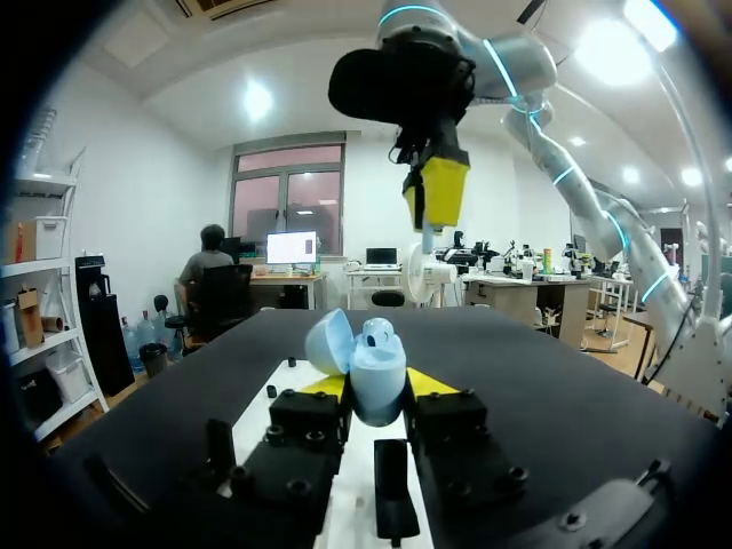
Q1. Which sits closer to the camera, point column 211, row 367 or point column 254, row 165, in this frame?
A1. Point column 211, row 367.

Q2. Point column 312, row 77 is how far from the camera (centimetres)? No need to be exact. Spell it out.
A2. One hundred forty-nine centimetres.

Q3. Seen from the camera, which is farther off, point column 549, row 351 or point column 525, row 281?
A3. Point column 525, row 281.

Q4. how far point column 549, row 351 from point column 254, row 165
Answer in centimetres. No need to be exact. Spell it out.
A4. Three hundred sixty-four centimetres.

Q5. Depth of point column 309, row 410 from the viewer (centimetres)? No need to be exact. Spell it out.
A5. Seven centimetres.

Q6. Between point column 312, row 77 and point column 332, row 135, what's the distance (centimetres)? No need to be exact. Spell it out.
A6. One hundred seventeen centimetres.

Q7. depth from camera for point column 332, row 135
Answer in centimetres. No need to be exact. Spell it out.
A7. Two hundred sixty-five centimetres.

